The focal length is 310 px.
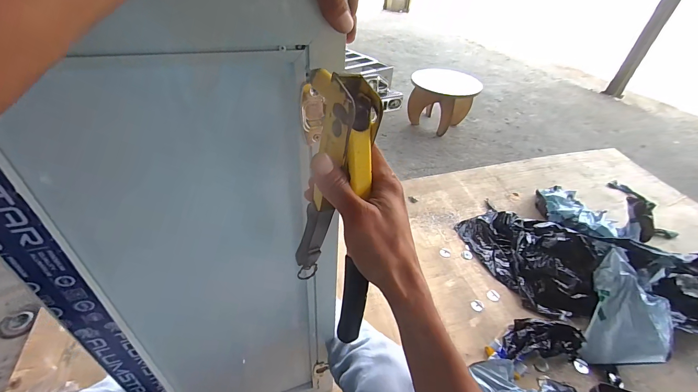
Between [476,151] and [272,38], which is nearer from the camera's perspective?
[272,38]

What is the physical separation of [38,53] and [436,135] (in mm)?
1716

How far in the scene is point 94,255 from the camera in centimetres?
58.7

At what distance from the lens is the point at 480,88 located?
60.99 inches

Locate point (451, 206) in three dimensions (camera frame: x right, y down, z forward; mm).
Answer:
(415, 43, 1246)

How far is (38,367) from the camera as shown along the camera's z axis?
72.5cm

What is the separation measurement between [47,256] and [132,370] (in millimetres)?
236

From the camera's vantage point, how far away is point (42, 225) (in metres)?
0.279

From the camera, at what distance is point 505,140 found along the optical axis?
1.729m

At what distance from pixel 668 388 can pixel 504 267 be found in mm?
449

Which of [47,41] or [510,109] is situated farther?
[510,109]

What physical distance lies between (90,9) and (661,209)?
198.7cm

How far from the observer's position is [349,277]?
266mm

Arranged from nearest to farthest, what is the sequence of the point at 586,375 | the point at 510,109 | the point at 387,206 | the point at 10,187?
the point at 387,206 < the point at 10,187 < the point at 586,375 < the point at 510,109

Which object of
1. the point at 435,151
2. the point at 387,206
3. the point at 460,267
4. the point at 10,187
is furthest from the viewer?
the point at 435,151

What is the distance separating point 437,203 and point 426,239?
206 mm

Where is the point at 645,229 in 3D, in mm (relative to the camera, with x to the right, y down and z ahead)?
(960, 107, 999)

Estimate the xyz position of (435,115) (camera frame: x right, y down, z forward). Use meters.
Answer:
(0.513, -0.478, 1.839)

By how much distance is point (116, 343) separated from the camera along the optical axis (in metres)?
0.398

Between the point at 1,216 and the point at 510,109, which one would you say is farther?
the point at 510,109

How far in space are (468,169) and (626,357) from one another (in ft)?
2.825

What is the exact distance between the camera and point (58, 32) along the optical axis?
0.137 metres

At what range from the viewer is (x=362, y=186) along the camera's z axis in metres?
0.238
